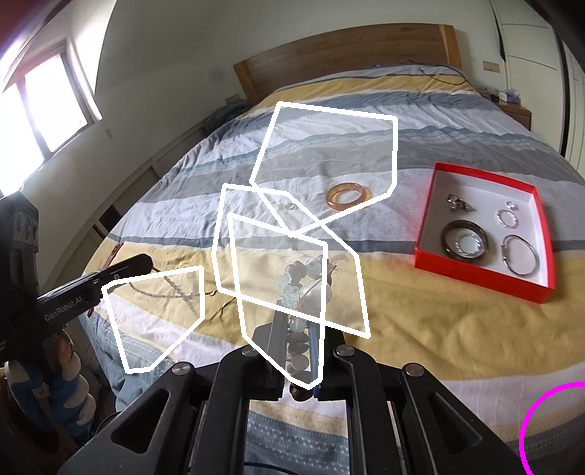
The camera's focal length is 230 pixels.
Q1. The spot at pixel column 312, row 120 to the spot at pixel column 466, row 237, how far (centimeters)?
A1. 78.7 cm.

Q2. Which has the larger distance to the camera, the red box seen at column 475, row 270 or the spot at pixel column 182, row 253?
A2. The spot at pixel column 182, row 253.

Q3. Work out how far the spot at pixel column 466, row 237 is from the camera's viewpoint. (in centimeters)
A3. 25.5 cm.

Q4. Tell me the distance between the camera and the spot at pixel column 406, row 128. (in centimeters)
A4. 53.1 cm.

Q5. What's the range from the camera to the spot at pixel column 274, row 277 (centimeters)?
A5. 31.0 cm.

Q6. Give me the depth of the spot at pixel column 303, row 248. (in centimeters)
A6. 34.1 cm.

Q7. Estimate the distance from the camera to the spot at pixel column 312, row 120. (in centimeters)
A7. 82.0 cm.

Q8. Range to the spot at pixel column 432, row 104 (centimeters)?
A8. 66.5 cm.

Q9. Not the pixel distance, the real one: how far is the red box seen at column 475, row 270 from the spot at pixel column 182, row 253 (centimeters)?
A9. 50.7 cm.

